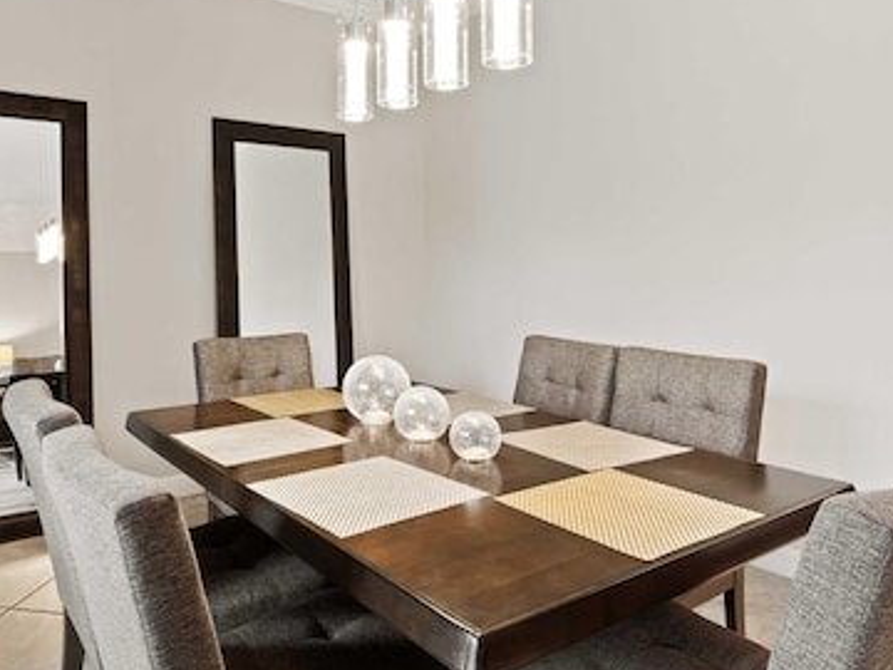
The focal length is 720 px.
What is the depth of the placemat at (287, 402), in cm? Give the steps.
Edges: (236, 403), (341, 394)
Actual size ≈ 33.5 cm
Size in the image = sqrt((341 - 236)^2 + (403 - 394)^2) = 105 px
Distance = focal length * actual size / size in the image = 720 * 33.5 / 105 = 229.7 cm
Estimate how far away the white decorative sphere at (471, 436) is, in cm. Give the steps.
Edges: (447, 436), (502, 436)
Actual size ≈ 12.3 cm
Size in the image = 502 - 447 = 55 px
Distance = focal length * actual size / size in the image = 720 * 12.3 / 55 = 161.0 cm
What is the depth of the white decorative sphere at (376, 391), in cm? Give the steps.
Edges: (376, 354), (376, 427)
Actual size ≈ 19.9 cm
Size in the image = 427 - 354 = 73 px
Distance = focal length * actual size / size in the image = 720 * 19.9 / 73 = 196.3 cm
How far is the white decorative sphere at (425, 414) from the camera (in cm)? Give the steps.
Edges: (392, 414), (452, 414)
Actual size ≈ 15.0 cm
Size in the image = 452 - 392 = 60 px
Distance = focal length * actual size / size in the image = 720 * 15.0 / 60 = 180.0 cm
